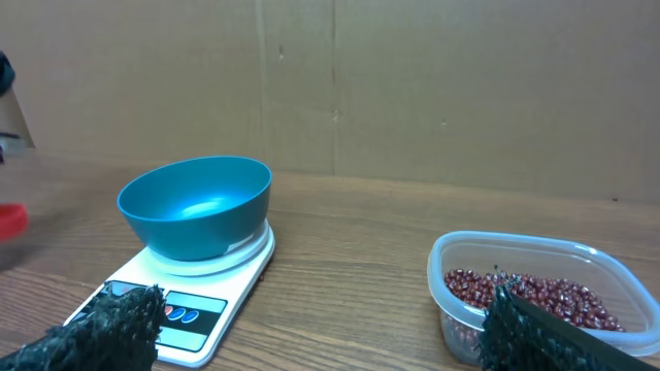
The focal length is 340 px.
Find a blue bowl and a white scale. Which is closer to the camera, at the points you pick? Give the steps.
Blue bowl: pixel (193, 205), depth ≈ 45.1 cm
White scale: pixel (207, 287), depth ≈ 34.1 cm
Compare the depths: 34.1 < 45.1
Closer to the camera: white scale
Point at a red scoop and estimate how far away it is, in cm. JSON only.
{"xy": [19, 222], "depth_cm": 40.8}
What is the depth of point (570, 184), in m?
0.548
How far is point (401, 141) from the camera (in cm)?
59.9
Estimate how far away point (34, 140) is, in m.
0.862
